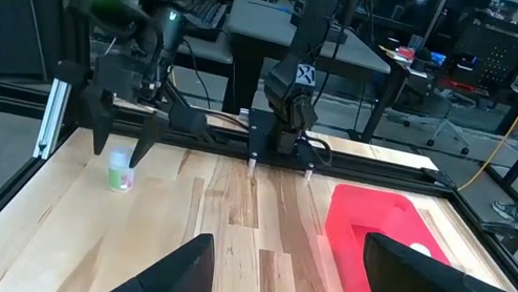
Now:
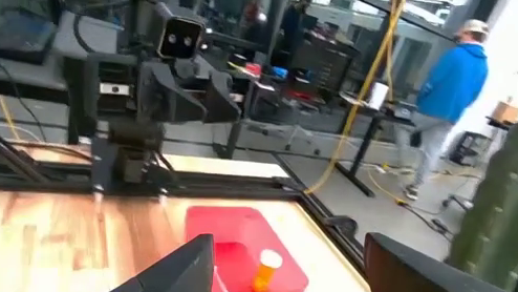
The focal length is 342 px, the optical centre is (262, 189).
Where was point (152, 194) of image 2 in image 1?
[299, 168]
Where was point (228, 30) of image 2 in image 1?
[380, 11]
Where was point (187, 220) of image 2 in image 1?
[334, 197]
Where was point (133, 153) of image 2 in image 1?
[288, 127]
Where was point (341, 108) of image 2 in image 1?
[508, 103]
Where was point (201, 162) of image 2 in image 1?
[348, 144]
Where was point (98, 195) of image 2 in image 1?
[252, 161]
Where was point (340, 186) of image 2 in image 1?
[488, 193]
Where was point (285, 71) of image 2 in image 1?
[443, 57]
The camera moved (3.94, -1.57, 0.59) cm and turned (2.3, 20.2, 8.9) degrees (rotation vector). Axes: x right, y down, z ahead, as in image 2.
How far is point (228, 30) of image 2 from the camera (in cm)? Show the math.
Match in image 1: (380, 11)
Lens distortion: small
Without the rotation = (380, 11) rotated by (-2.3, -20.2, -8.9) degrees = (229, 29)
Shift in x = 229 − 228 = 1 px, too small to triangulate
Estimated depth ≈ 323.4 cm
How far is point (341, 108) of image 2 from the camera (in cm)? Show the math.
Match in image 1: (508, 103)
Lens distortion: small
Without the rotation = (508, 103) rotated by (-2.3, -20.2, -8.9) degrees = (344, 107)
Shift in x = 344 − 341 = 3 px, too small to triangulate
Estimated depth ≈ 265.7 cm
